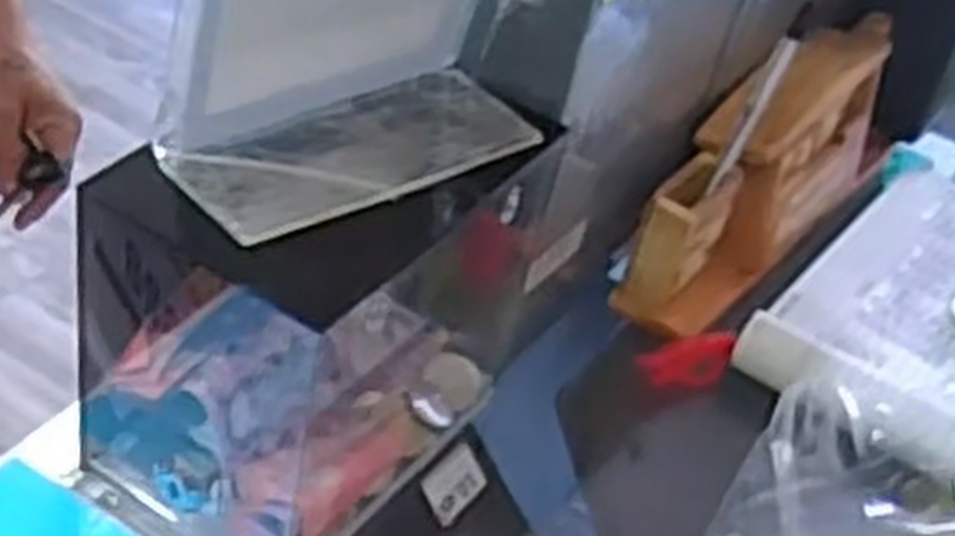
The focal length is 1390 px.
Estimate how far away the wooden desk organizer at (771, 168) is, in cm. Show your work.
Edge pixels: (891, 24), (612, 304)
Real span: about 19.1 cm
Apparent span = sqrt((891 - 612)^2 + (304 - 24)^2) = 395 px
Distance from the camera = focal length * real span / apparent span = 1390 * 19.1 / 395 = 67.2 cm
